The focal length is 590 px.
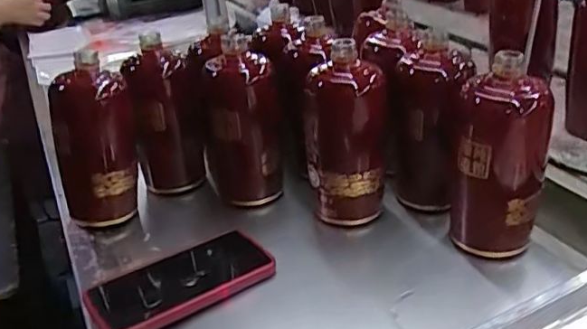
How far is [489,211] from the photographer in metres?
0.572

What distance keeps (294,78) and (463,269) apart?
12.43 inches

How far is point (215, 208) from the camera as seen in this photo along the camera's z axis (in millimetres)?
688

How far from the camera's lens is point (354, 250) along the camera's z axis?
1.981 feet

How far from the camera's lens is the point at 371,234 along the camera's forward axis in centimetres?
63.3

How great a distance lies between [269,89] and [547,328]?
0.423m

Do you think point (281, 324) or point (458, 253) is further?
point (458, 253)

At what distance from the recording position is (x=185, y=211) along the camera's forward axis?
2.253 feet

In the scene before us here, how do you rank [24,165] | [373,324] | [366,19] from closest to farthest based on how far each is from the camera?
[373,324]
[366,19]
[24,165]

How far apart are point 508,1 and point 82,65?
536mm

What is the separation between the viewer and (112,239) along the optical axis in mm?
669

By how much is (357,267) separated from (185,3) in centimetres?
118.2

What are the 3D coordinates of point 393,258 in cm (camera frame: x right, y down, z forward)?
(9.9, 9.4, 58.4)

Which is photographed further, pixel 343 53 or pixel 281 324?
pixel 343 53

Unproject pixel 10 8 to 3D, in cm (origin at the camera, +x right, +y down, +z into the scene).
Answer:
(-66.8, -36.8, 139.9)

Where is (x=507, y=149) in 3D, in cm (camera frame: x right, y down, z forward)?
(19.6, -1.4, 53.9)

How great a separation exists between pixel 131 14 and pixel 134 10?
1.77 inches

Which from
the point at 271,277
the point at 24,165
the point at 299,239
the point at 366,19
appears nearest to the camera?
the point at 271,277

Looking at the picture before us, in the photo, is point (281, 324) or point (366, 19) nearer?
point (281, 324)

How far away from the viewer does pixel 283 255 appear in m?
0.595

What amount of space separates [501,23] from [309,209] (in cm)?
37.5

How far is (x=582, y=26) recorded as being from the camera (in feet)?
2.206

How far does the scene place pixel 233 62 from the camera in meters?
0.661
